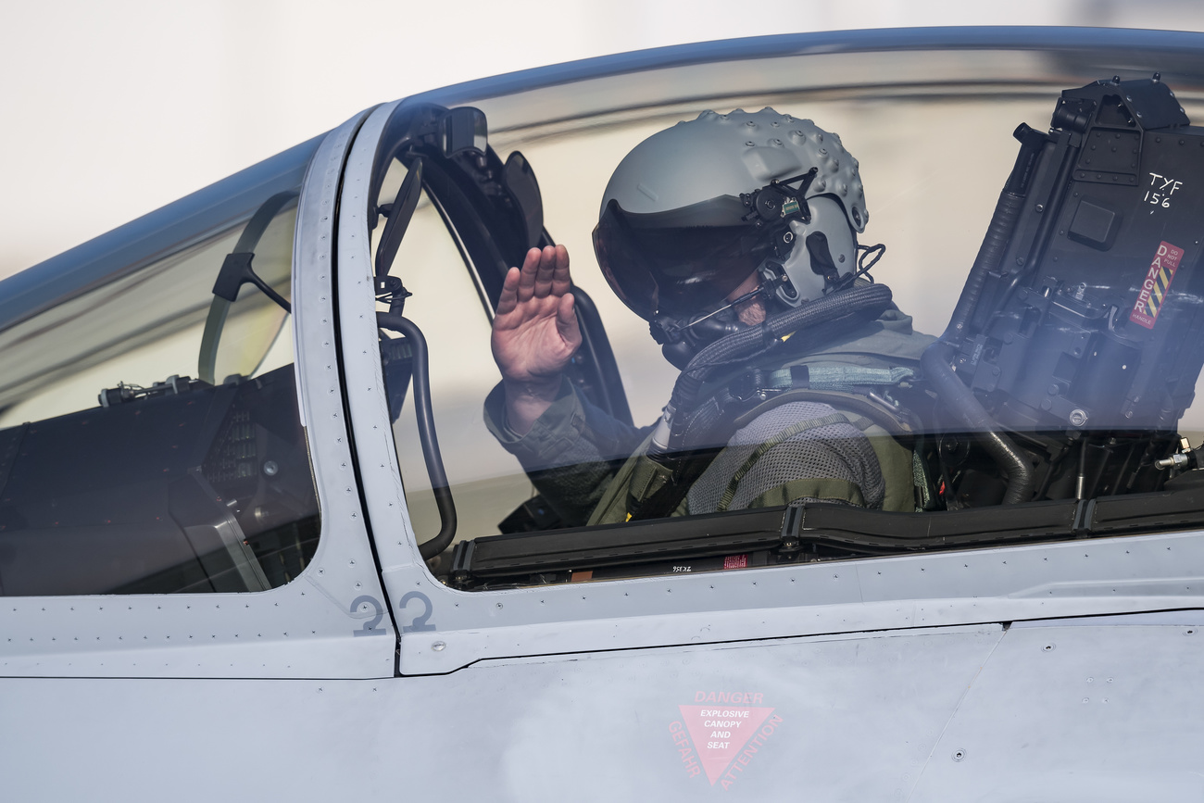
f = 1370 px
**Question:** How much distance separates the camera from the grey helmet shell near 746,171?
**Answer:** ~179 centimeters

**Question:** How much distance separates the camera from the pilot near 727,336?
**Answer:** ~166 centimeters

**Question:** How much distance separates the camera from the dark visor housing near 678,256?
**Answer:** ~179 centimeters

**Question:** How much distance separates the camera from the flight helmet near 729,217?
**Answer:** ~178 centimeters

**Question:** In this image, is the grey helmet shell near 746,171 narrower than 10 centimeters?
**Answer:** no

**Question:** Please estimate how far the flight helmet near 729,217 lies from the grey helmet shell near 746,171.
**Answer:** ~7 centimeters

